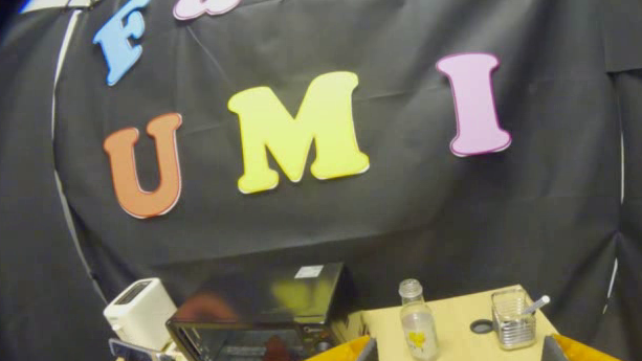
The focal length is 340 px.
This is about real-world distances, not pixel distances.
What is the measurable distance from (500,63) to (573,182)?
0.436 m

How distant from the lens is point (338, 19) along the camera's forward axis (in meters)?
0.835

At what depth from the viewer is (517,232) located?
77.6 centimetres

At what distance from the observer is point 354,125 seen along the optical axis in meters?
0.849

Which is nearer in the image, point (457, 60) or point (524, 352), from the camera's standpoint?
point (524, 352)

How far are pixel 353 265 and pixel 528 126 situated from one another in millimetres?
643

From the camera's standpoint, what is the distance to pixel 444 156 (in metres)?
0.802

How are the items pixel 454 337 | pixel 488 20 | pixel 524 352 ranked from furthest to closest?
pixel 488 20 → pixel 454 337 → pixel 524 352

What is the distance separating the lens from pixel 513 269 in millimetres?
787

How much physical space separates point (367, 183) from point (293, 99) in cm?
32.5

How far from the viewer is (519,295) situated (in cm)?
53.0

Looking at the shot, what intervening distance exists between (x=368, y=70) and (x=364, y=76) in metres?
0.021

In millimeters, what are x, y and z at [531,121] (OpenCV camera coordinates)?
(542, -195, 747)

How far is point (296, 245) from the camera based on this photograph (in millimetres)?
906

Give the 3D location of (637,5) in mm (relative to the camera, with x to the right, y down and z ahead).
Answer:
(728, -589, 464)

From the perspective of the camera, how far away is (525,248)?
774 mm

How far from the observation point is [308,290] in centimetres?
56.9

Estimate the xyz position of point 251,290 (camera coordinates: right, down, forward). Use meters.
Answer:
(-0.151, 0.233, 0.624)

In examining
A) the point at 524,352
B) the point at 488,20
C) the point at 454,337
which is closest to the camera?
the point at 524,352

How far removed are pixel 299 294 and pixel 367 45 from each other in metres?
0.697

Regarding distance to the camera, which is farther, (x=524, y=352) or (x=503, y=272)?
(x=503, y=272)

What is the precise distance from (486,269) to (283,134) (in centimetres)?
70.2

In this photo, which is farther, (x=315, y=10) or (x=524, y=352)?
(x=315, y=10)
